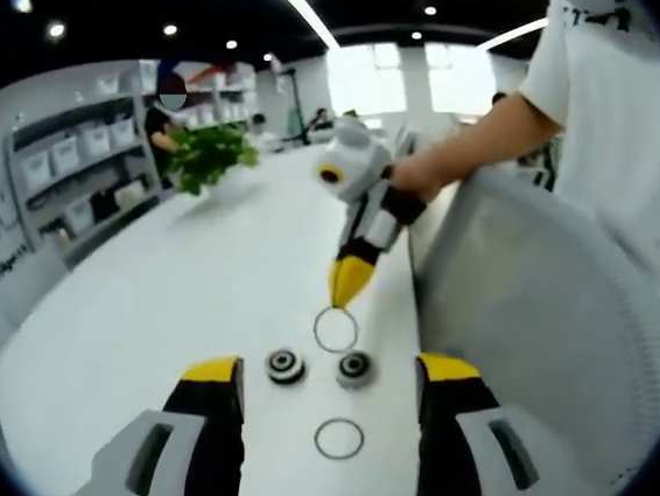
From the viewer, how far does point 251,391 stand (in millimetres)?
233

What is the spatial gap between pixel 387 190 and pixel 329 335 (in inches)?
7.27

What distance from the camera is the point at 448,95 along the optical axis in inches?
154.48

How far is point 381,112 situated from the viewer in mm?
4438

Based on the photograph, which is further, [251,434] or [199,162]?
[199,162]

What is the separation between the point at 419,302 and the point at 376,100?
5.11m

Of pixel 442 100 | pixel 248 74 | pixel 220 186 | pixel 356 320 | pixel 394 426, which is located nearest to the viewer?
pixel 394 426

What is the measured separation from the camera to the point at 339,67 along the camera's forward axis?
4180 millimetres

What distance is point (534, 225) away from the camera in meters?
0.18

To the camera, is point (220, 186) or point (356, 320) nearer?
point (356, 320)

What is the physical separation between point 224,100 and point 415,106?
361.2 cm

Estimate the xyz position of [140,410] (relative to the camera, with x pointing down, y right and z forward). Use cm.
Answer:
(20.9, -23.8, 19.3)

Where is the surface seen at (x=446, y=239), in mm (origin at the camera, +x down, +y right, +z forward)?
(-11, 163, 323)

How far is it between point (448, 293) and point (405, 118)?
16.645 feet

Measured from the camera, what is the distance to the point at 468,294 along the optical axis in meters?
0.26

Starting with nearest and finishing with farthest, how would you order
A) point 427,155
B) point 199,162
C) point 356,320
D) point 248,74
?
point 427,155, point 356,320, point 199,162, point 248,74

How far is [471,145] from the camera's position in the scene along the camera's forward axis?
249 millimetres

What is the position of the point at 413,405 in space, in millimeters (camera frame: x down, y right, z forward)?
(154, 82, 197)

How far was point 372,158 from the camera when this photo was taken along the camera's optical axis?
235 mm

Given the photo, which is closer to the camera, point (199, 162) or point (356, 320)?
point (356, 320)

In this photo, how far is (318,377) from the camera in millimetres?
244

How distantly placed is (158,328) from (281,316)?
0.730ft

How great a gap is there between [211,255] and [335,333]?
365 mm
